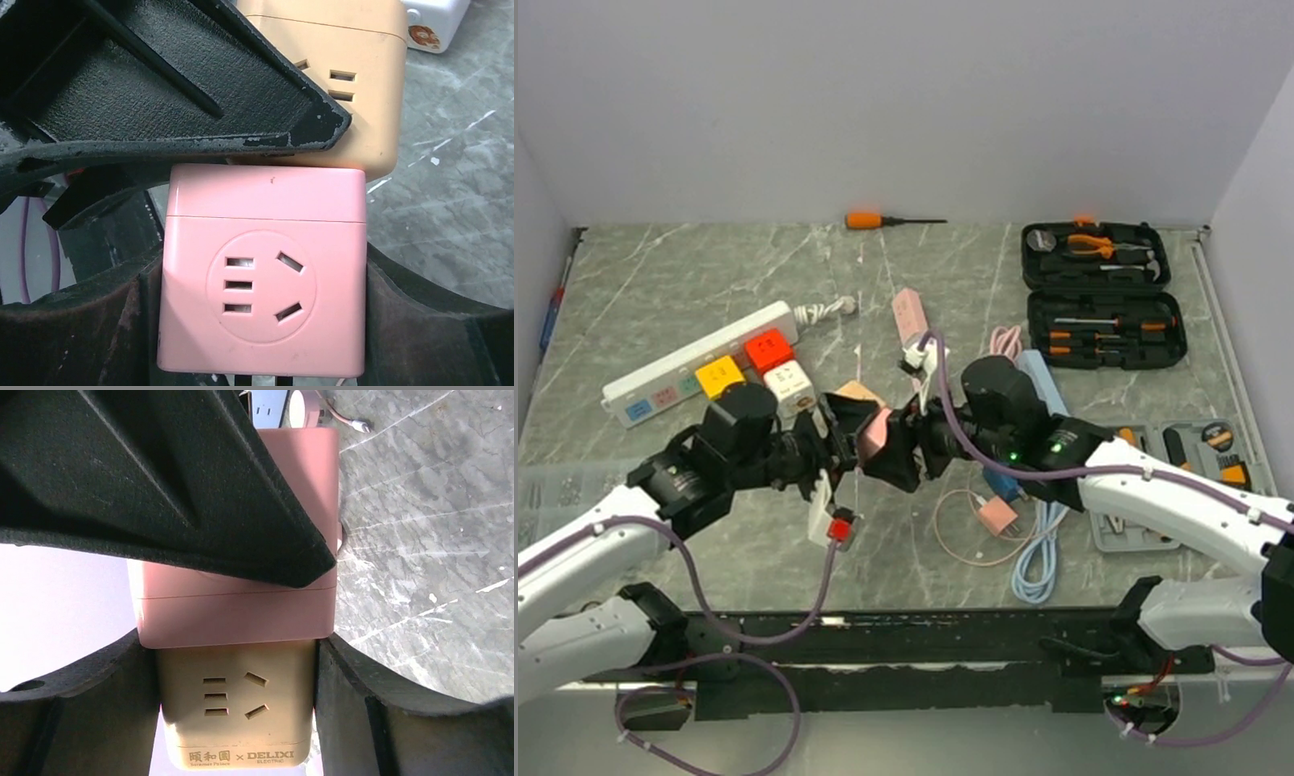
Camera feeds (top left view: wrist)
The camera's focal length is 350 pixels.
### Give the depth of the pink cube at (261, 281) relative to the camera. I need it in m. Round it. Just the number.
0.10

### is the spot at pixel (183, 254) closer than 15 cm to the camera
yes

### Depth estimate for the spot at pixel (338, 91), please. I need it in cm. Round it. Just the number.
10

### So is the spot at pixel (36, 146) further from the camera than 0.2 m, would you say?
no

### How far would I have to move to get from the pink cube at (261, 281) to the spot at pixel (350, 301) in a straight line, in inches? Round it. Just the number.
1

